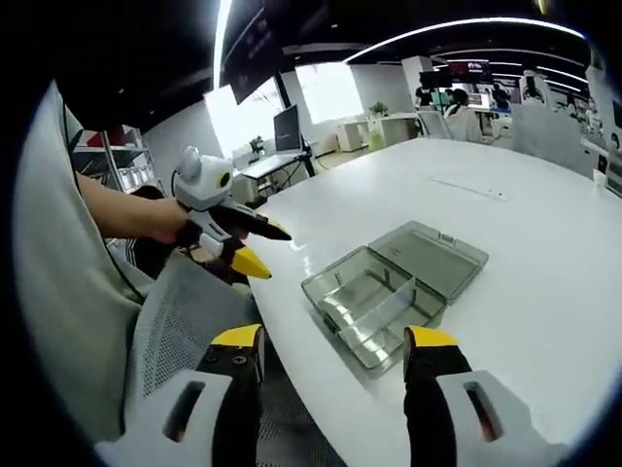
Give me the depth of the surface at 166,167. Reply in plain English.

The distance from the camera to the surface at 166,167 is 329.0 cm.

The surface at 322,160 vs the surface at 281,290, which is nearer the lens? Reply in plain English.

Looking at the surface at 322,160 and the surface at 281,290, what sits nearer the lens is the surface at 281,290.

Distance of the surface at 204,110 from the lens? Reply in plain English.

Looking through the camera, the surface at 204,110 is about 322.6 cm away.

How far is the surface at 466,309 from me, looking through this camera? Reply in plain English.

Looking through the camera, the surface at 466,309 is about 21.2 cm away.

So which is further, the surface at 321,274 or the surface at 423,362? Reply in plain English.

Ranking the surface at 321,274 and the surface at 423,362 by depth, the farther comes out as the surface at 321,274.

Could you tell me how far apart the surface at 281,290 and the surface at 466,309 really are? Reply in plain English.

The 3D distance between the surface at 281,290 and the surface at 466,309 comes to 30.1 cm.

